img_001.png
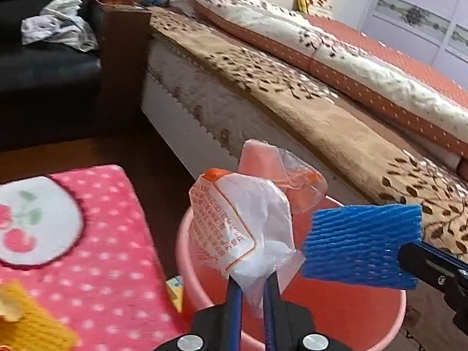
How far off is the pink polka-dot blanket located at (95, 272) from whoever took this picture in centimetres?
23.7
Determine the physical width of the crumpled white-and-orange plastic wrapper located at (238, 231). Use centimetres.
4.0
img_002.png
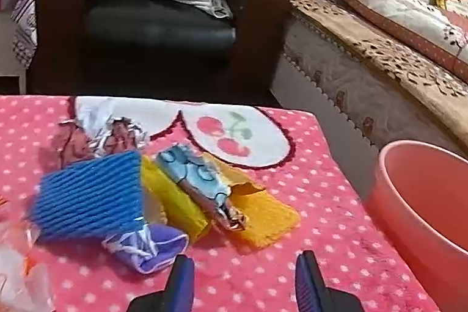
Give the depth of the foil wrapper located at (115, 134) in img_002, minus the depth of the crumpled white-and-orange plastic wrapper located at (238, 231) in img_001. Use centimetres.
19.3
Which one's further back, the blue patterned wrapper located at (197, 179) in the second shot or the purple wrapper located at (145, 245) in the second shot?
blue patterned wrapper
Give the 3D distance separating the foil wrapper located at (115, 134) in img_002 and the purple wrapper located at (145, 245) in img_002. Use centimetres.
11.5
